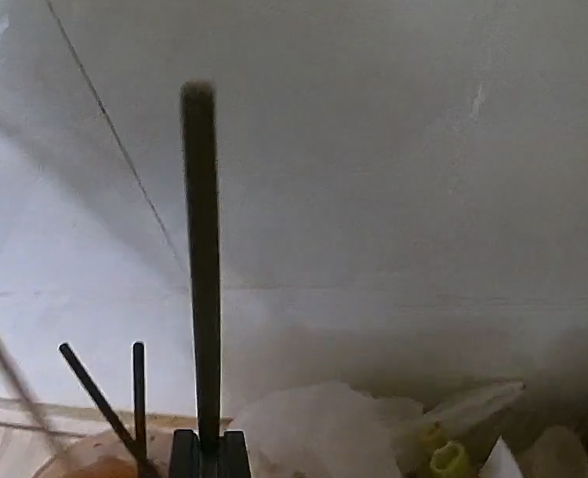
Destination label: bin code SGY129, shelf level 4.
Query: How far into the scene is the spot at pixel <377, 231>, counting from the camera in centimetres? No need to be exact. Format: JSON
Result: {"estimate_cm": 21}
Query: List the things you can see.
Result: Pale wall, dark sticks, crumpled translucent material, small yellow object
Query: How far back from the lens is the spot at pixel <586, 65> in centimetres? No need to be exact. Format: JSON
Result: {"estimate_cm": 14}
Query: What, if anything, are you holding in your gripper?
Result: Possibly a long dark stick
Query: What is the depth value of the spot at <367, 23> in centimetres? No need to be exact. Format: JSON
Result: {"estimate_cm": 14}
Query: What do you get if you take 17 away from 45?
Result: Taking 17 away from 45 leaves 28.
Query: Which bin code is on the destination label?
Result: The bin code is SGY129.
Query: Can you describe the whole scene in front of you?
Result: A plain greyish-white wall fills most of the view, with a thin dark line running diagonally across its upper left. Several dark sticks rise from the bottom, one of them thick and close to the camera. Along the lower edge there is some crumpled, pale, see-through material and a small yellow object.
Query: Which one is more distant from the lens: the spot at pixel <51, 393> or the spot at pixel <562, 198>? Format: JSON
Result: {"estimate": "spot at pixel <51, 393>"}
